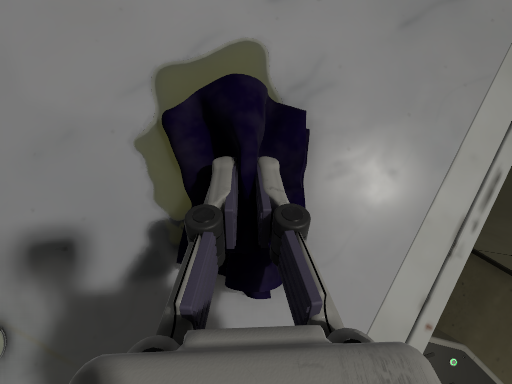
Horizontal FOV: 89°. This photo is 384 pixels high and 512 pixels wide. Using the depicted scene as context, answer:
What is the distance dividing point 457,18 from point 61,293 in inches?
12.20

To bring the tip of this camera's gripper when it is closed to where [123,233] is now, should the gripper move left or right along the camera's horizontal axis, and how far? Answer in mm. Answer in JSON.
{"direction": "left", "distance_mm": 74}

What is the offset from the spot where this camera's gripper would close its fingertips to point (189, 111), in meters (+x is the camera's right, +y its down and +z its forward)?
(-0.033, -0.045, 0.013)

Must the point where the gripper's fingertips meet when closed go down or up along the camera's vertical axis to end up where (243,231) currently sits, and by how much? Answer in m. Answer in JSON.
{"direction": "down", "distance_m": 0.019}

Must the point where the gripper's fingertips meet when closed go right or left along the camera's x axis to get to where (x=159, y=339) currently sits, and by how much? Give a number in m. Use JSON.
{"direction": "left", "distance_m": 0.019}

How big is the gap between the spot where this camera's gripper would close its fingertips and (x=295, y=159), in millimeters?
36

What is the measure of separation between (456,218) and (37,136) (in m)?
0.266

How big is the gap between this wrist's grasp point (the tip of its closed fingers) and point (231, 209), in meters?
0.032

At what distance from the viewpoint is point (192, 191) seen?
15.0 centimetres

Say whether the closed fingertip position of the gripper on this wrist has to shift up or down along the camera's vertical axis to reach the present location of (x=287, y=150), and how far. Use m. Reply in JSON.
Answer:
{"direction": "up", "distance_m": 0.024}

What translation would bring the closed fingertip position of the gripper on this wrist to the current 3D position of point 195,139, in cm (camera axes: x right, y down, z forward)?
(-3.0, -3.0, 1.4)

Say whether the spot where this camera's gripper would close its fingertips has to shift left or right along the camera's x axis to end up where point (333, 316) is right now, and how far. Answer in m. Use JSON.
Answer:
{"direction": "right", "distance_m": 0.028}

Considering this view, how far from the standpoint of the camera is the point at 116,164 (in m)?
0.159

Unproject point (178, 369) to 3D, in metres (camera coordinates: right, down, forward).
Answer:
(-0.014, 0.033, 0.048)

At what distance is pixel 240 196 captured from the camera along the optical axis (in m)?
0.129

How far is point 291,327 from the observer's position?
6.0 cm

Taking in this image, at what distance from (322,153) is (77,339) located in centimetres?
18.3

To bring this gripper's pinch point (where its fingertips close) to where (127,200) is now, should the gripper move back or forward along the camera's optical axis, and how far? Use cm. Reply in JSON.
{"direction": "forward", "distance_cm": 2.1}

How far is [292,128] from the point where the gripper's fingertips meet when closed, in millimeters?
46

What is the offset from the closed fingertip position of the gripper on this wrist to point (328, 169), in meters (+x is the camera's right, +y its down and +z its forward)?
(0.051, -0.014, 0.030)
